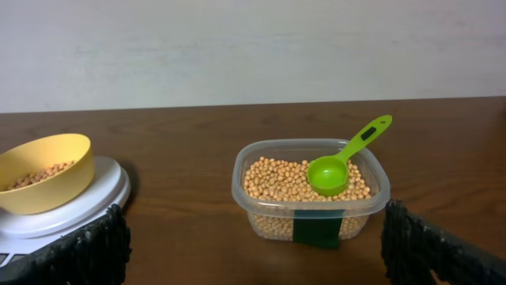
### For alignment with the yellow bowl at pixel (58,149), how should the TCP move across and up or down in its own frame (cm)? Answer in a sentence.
The in-plane displacement from the gripper axis to the yellow bowl at pixel (58,149) amounts to 27 cm left and 8 cm down.

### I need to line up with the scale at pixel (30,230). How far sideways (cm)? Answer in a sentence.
Relative to the jaws, the side-to-side position of the scale at pixel (30,230) is 24 cm left.

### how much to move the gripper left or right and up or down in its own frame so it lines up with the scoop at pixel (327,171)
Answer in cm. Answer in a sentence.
To line the gripper up with the scoop at pixel (327,171) in its own frame, it should move 9 cm right and 8 cm down.

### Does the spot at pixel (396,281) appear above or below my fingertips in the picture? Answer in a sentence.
In the picture, the spot at pixel (396,281) is below the fingertips.

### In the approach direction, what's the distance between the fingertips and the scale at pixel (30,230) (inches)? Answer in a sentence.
The scale at pixel (30,230) lies ahead of the gripper tips, along the gripper axis, by 5 in.

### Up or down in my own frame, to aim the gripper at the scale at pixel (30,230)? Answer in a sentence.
To aim directly at the scale at pixel (30,230), the end effector must shift, in its own frame, down.

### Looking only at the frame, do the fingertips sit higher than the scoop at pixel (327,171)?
No.

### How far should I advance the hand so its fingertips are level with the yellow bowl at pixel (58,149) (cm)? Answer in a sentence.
Ignoring sideways offset, the yellow bowl at pixel (58,149) is ahead of the fingertips along the gripper's axis by 24 cm.

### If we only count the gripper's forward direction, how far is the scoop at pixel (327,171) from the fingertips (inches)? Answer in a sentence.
For the fingertips to be even with the scoop at pixel (327,171), the arm must advance 7 in.

